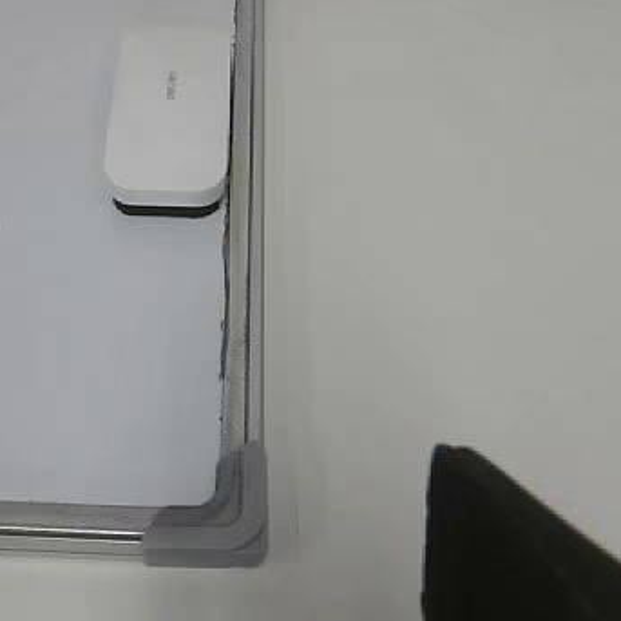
Question: What distance lies between the white eraser at (167,151) and the tips of the gripper in mm? Use a full sentence.
Answer: The white eraser at (167,151) sits 347 mm from the gripper's fingertips.

